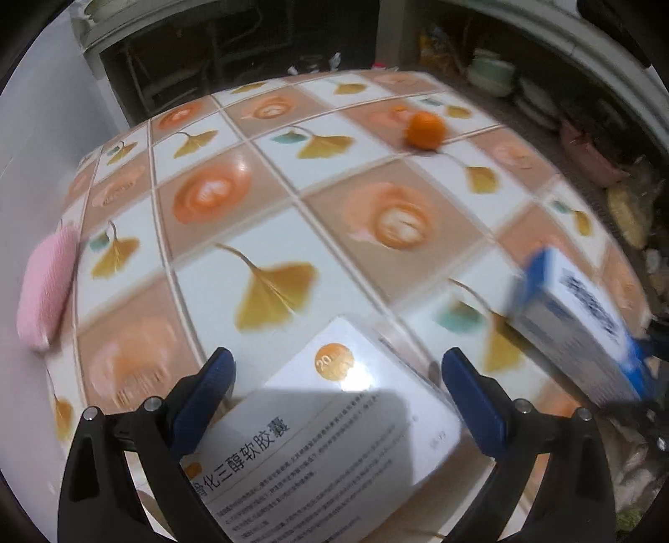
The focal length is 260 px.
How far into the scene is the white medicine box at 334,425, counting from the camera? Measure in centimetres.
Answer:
10.7 cm
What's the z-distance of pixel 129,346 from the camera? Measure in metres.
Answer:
0.118 m
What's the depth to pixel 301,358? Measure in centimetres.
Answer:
12.2 cm
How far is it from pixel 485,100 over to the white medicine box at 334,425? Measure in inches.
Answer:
34.5 in
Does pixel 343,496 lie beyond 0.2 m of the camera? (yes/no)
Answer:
no
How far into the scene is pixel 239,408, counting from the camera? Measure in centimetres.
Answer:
10.8 cm
